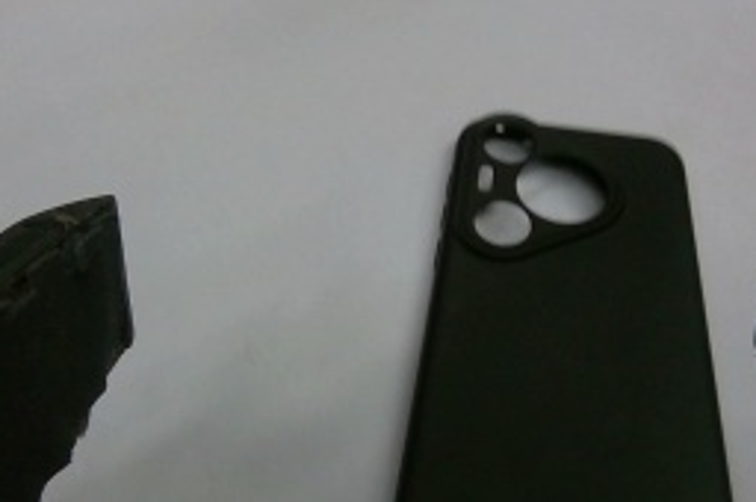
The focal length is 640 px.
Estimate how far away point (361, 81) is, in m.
0.262
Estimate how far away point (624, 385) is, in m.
0.168
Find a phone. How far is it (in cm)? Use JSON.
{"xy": [565, 459], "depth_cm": 15.6}
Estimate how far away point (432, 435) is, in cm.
15.9
